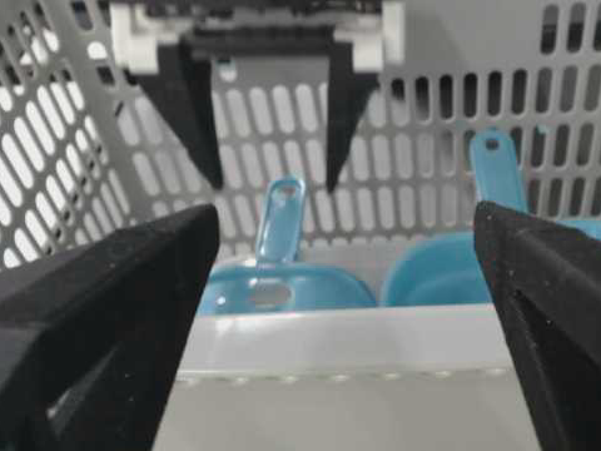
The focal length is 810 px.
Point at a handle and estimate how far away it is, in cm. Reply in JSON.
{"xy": [281, 218], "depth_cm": 48.4}
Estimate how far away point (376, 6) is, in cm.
32.9
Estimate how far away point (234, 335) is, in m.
0.24
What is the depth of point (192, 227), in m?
0.14
